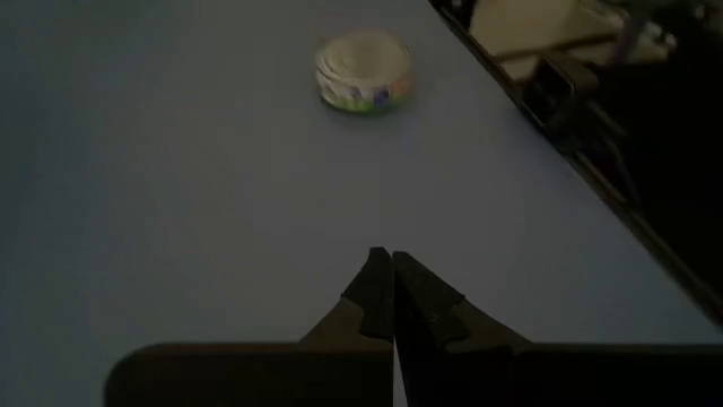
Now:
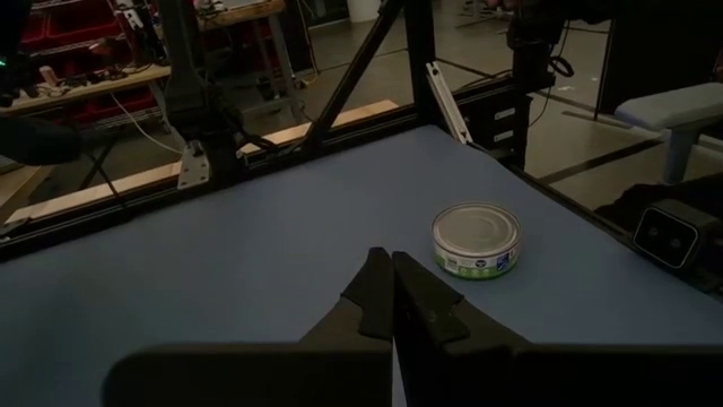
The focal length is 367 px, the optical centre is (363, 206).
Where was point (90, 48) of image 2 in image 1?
out of view
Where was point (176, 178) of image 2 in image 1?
out of view
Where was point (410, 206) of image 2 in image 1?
[313, 28]
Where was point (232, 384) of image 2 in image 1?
on the gripper
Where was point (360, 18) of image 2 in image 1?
out of view
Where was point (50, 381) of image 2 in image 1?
out of view
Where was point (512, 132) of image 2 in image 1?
out of view
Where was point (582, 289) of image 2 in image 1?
[453, 137]
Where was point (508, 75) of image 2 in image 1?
out of view
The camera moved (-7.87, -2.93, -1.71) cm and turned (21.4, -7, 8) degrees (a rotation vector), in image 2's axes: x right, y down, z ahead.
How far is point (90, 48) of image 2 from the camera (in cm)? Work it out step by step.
Same point in image 1: out of view, so can't triangulate
Estimated depth ≈ 257.2 cm
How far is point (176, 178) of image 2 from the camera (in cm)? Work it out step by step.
Same point in image 1: out of view, so can't triangulate
Estimated depth ≈ 62.0 cm
